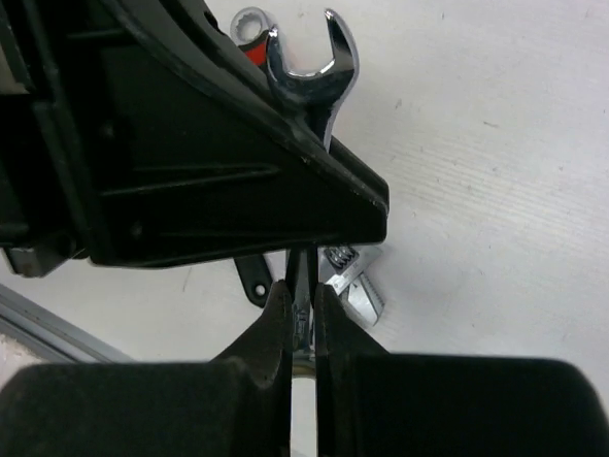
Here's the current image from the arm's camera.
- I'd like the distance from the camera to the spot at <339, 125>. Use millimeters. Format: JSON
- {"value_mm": 291}
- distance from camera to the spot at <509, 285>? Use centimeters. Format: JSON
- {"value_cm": 26.1}
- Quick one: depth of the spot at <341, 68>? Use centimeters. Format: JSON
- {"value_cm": 10.7}
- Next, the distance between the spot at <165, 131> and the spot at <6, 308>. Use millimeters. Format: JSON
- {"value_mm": 375}
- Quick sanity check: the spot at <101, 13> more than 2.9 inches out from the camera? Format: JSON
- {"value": true}
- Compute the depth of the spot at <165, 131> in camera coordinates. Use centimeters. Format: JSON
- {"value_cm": 10.9}
